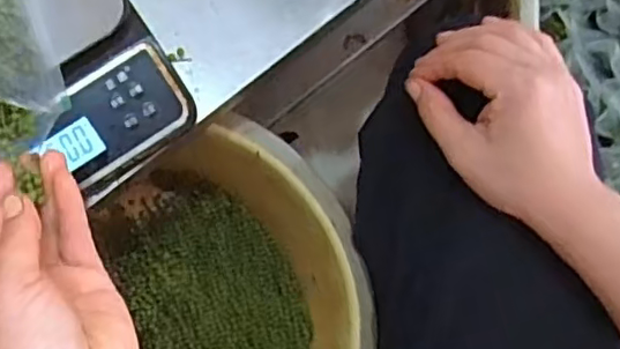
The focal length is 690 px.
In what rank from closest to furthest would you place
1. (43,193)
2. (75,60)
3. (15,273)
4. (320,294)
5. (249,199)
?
(15,273) → (43,193) → (75,60) → (320,294) → (249,199)

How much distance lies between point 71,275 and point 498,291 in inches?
10.39

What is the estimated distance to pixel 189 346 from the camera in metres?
0.613

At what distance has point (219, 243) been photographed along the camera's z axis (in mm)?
657

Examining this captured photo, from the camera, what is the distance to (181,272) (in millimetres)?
620

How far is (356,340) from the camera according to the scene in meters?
0.561

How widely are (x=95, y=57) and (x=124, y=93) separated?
29mm

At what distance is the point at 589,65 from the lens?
2.322 feet

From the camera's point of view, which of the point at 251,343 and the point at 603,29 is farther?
the point at 603,29

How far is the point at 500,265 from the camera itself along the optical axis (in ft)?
1.469

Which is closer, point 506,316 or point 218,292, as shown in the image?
point 506,316

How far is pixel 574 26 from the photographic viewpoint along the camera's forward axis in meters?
0.713

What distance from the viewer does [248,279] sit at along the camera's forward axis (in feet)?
2.113

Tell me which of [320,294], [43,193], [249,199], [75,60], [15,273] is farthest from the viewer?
[249,199]

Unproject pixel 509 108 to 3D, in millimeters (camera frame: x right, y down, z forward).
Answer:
(114, -38, 412)

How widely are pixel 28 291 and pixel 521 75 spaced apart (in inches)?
11.72

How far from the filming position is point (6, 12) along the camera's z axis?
40.5 centimetres

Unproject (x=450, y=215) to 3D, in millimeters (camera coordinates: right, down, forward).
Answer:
(92, 27, 464)

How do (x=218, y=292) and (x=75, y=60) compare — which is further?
(x=218, y=292)

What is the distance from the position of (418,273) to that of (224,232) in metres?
0.241

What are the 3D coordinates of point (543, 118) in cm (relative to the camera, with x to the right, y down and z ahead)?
(13.4, -3.2, 41.4)

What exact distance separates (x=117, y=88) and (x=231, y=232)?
0.838 ft

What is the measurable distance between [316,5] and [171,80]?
0.124 meters
